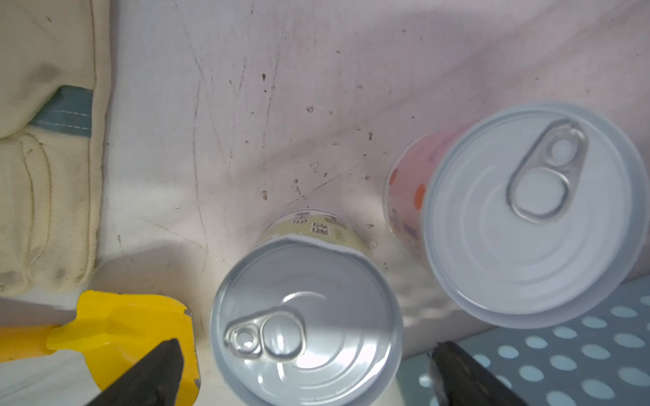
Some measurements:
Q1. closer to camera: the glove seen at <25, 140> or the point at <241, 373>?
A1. The point at <241, 373>.

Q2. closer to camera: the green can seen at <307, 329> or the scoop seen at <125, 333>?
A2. The green can.

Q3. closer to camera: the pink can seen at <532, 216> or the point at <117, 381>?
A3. The point at <117, 381>.

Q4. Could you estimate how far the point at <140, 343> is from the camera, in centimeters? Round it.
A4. 16 cm.

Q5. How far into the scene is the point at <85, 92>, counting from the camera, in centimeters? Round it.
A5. 13 cm.

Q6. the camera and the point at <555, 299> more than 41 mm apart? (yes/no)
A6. Yes.

